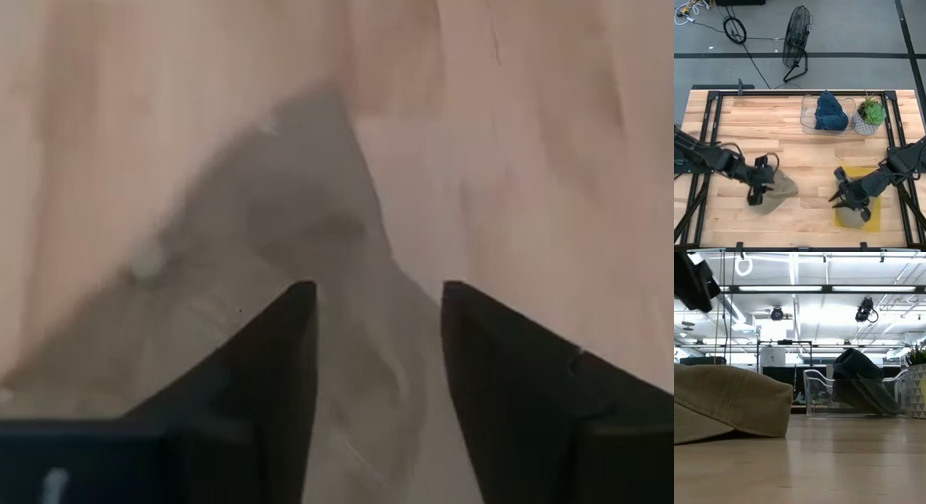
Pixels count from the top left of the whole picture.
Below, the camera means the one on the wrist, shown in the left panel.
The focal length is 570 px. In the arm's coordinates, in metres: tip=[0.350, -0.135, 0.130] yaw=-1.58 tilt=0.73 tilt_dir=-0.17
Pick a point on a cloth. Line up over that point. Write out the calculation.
Cloth: at (274, 224)
Going straight down, the gripper lands at: (308, 377)
Gap right in the image ≈ -0.018 m
Gap up in the image ≈ 0.065 m
Image right, in the arm's axes = (cos(yaw), sin(yaw)) = (cos(-1.58), sin(-1.58)) = (-0.009, -1.000)
Image up, in the arm's axes = (-sin(yaw), cos(yaw)) = (1.000, -0.009)
Move = gap right × image right + gap up × image up = -0.018 × (-0.009, -1.000) + 0.065 × (1.000, -0.009) = (0.065, 0.017) m
Target = tip + move = (0.350, -0.135) + (0.065, 0.017) = (0.415, -0.118) m
Length of the move = √(0.065² + 0.017²) = 0.067 m
Already lined up (within 0.02 m)? 0.067 ≥ 0.02, so no
